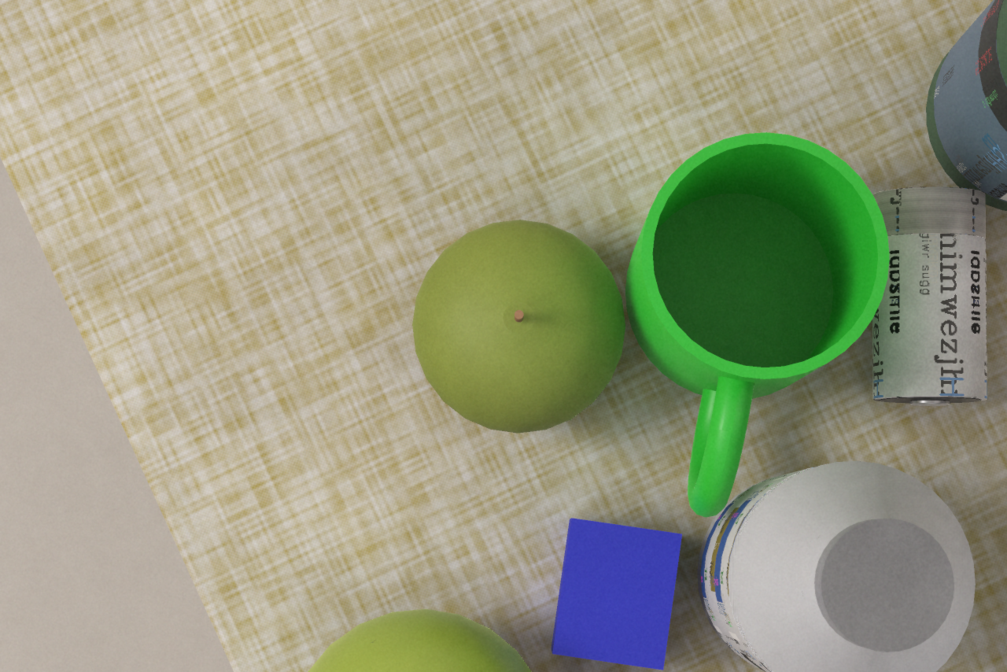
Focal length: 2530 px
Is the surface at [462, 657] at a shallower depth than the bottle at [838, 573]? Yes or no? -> no
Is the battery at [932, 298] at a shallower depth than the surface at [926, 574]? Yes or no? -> no
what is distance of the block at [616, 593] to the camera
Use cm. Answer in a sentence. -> Its depth is about 72.2 centimetres.
